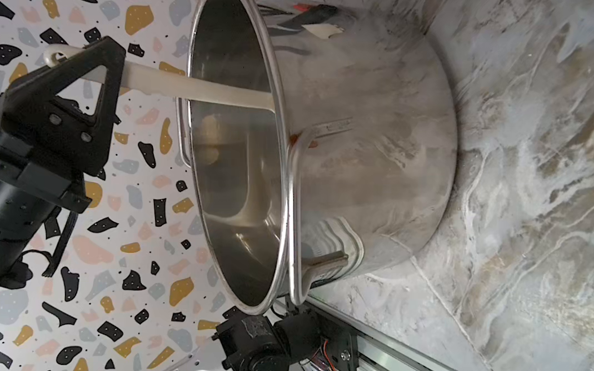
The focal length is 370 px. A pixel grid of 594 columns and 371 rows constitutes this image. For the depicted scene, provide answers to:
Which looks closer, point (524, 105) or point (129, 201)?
point (524, 105)

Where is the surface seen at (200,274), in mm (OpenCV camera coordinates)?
(-208, 182, 803)

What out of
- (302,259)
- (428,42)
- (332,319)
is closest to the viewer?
(302,259)

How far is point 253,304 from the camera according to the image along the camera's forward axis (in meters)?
0.318

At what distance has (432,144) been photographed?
296mm

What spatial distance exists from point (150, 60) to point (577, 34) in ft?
2.317

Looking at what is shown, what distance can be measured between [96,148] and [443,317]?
326 millimetres

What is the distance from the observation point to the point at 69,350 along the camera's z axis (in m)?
0.695

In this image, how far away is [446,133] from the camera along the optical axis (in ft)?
0.997

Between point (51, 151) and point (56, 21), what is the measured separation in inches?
21.54

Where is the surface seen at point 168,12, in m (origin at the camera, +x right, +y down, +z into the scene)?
(-0.246, -0.305, 0.773)

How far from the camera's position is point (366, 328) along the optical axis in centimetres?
45.5

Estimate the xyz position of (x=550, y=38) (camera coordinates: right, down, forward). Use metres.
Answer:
(0.165, -0.088, 0.247)

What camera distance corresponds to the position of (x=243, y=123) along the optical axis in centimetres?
45.9

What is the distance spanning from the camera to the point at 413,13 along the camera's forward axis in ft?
1.151

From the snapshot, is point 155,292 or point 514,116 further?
point 155,292

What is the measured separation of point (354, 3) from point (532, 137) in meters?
0.244

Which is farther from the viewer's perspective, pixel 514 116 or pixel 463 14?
pixel 463 14

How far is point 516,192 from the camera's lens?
0.272 metres

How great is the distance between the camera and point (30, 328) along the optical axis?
670 mm

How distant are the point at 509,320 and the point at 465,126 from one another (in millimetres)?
151

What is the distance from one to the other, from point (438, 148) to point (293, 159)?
0.445 feet

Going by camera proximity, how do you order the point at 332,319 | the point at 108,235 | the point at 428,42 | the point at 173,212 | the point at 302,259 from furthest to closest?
the point at 173,212 > the point at 108,235 > the point at 332,319 > the point at 428,42 > the point at 302,259
